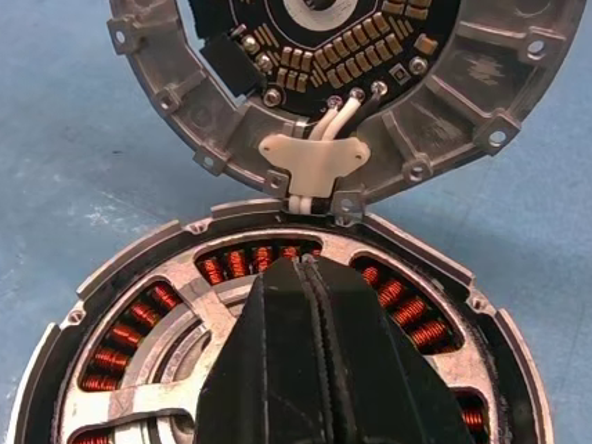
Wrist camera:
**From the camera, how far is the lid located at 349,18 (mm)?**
115mm

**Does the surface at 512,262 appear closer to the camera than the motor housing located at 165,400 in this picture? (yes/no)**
no

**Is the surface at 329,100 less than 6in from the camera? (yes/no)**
yes

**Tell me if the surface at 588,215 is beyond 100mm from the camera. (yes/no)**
yes

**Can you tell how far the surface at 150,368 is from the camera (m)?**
0.112m

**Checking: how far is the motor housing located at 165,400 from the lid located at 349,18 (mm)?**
86mm

